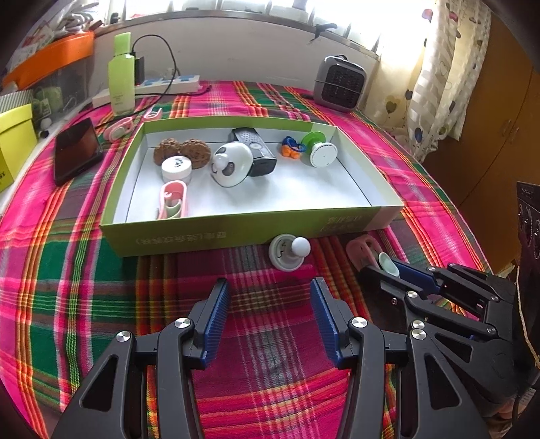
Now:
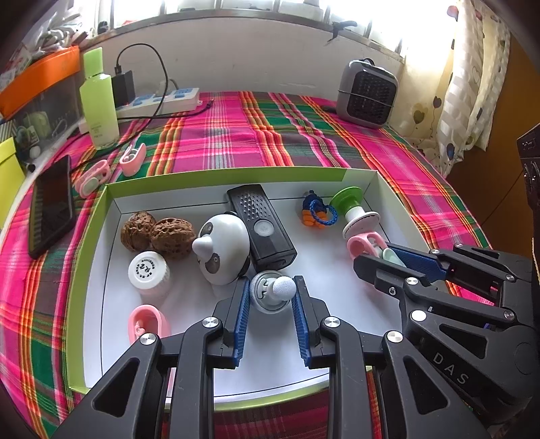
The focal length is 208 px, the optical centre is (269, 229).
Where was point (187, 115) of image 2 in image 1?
[191, 95]
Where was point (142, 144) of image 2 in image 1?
[160, 109]
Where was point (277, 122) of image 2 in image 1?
[264, 102]
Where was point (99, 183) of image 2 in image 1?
[125, 132]
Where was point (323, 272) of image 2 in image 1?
[297, 180]
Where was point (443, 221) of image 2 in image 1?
[400, 174]
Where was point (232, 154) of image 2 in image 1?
hidden
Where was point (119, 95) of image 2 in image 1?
[136, 75]
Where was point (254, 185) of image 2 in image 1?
[250, 128]
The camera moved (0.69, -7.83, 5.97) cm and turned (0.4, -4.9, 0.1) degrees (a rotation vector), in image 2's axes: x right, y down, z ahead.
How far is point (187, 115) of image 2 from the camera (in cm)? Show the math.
Match in image 1: (191, 95)
Lens distortion: too large to triangulate
Depth ~ 27.8 cm
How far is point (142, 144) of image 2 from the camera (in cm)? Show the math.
Match in image 1: (160, 109)
Lens distortion: too large to triangulate
Depth ~ 19.2 cm
